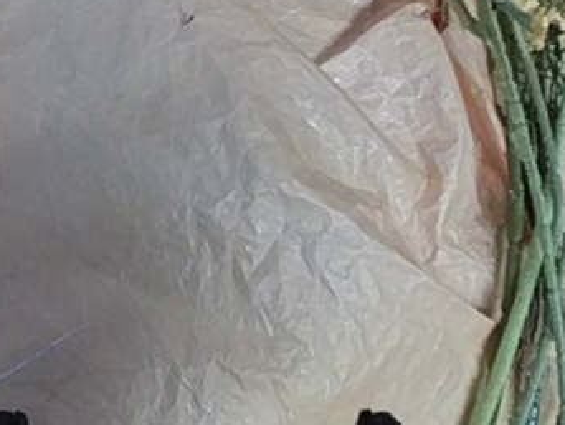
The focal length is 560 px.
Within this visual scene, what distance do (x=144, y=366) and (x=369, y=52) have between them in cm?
14.0

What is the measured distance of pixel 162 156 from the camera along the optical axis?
16.1 cm

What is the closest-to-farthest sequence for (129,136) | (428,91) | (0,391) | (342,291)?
(0,391)
(129,136)
(342,291)
(428,91)

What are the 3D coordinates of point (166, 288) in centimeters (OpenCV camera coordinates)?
(-3.3, 2.2, 15.6)

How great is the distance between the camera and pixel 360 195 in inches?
7.65

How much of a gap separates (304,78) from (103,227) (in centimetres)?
7.7

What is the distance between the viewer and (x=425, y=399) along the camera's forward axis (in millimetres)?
203

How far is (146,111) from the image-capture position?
16.4 cm

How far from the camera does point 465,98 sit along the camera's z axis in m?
0.22

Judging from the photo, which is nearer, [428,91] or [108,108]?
[108,108]

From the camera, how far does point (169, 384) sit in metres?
0.15

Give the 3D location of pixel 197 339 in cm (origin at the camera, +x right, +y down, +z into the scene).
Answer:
(-2.4, 3.7, 16.1)

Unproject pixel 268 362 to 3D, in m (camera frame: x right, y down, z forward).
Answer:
(-0.004, 0.048, 0.175)

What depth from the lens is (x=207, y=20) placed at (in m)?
0.16

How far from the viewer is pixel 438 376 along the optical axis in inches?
8.11

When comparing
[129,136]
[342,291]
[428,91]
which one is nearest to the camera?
[129,136]

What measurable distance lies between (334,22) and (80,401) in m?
0.16

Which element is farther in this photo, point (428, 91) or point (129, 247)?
point (428, 91)

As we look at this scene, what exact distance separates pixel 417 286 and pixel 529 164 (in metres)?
0.07

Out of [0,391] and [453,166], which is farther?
[453,166]

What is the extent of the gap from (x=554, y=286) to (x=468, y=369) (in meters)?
0.05

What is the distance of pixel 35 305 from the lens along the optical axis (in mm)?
149

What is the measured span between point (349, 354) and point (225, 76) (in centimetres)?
10.3
